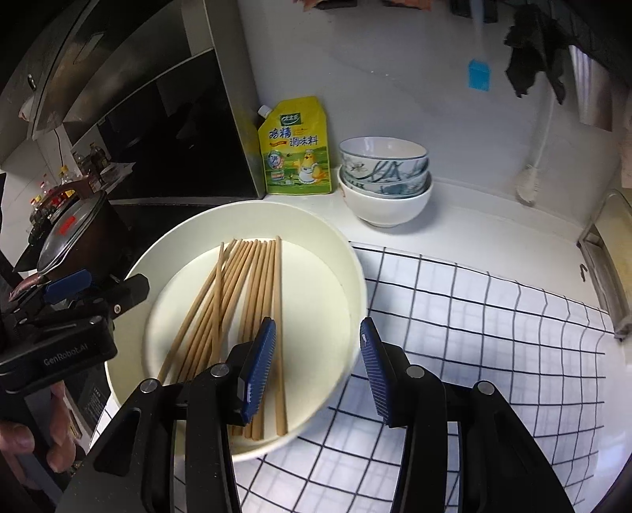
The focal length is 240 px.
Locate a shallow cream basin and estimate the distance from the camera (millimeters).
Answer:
(276, 213), 291 millimeters

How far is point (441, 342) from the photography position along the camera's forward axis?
230mm

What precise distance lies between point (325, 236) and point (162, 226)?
0.391 m

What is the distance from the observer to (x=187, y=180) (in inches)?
17.32

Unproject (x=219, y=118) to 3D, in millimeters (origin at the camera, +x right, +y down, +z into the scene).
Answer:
(-155, -239, 309)

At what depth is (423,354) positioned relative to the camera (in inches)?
8.89

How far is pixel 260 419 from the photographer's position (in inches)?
7.20

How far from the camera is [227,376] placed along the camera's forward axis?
73 millimetres

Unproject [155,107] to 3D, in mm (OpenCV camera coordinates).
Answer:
(-302, -303, 302)

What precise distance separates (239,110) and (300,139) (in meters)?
0.115

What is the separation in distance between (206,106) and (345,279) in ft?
1.119

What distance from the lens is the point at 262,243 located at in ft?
1.045

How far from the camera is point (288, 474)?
0.165 metres

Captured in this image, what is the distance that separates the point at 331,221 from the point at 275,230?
0.104 m

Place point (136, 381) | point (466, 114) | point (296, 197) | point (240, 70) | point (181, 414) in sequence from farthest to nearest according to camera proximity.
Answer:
1. point (296, 197)
2. point (240, 70)
3. point (466, 114)
4. point (136, 381)
5. point (181, 414)

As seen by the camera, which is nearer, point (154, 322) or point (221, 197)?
point (154, 322)

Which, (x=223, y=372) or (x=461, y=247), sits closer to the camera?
(x=223, y=372)

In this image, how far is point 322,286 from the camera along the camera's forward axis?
0.879 ft
